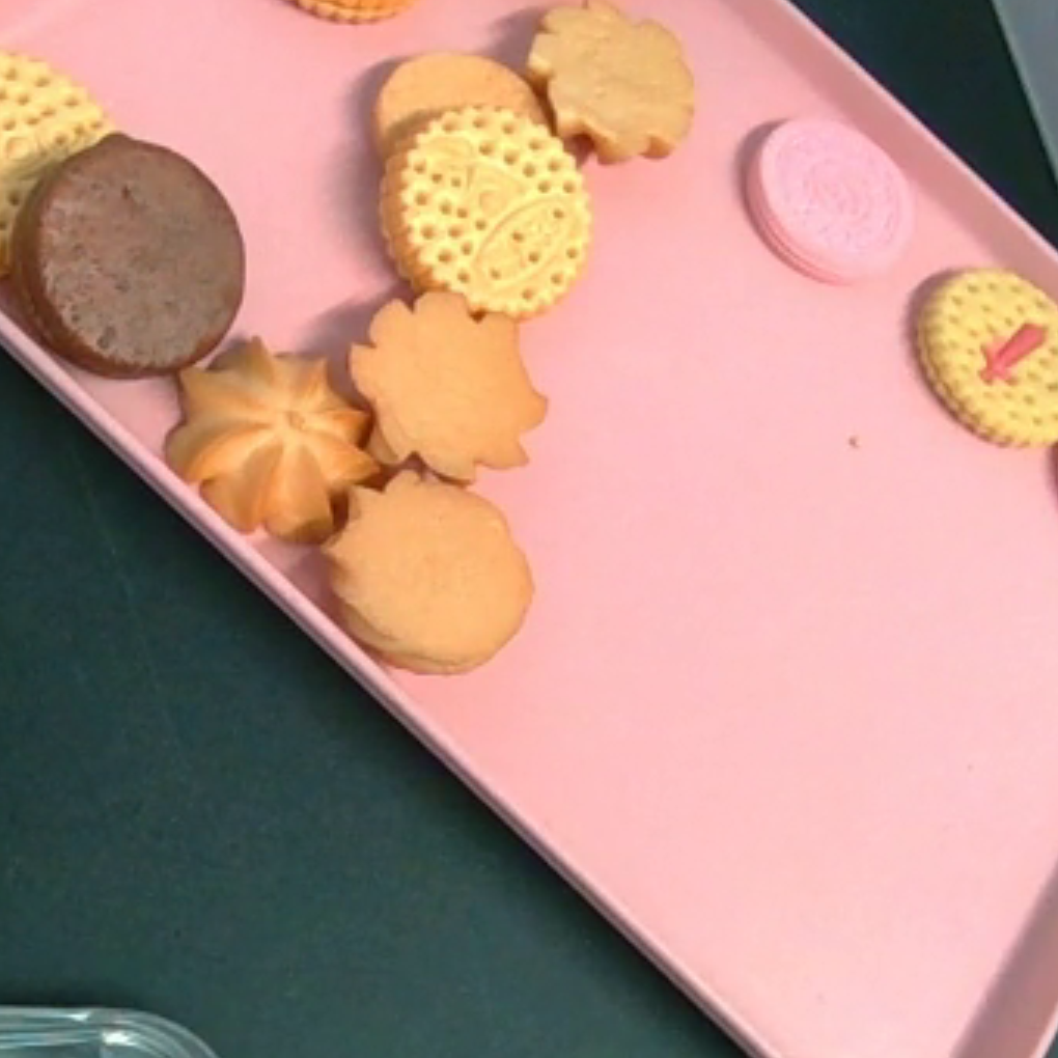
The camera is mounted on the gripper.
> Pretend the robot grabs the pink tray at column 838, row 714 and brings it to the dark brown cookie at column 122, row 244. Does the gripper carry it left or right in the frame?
Left
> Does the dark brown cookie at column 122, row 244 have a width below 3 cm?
No
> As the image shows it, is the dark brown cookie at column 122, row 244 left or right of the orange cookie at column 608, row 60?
Left
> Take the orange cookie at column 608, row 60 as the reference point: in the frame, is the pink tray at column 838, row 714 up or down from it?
Down
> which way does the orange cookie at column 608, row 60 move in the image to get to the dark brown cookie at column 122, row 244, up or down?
Down
